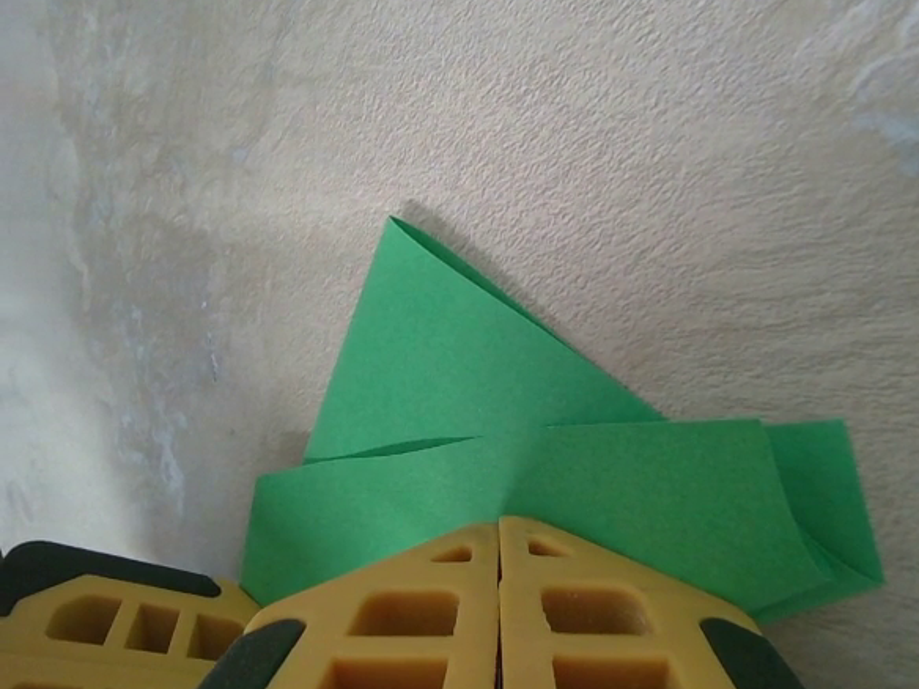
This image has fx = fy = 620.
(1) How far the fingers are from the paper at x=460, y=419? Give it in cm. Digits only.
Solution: 2.1
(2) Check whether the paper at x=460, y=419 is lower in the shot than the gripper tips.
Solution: no
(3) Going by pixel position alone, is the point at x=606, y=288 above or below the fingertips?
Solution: above
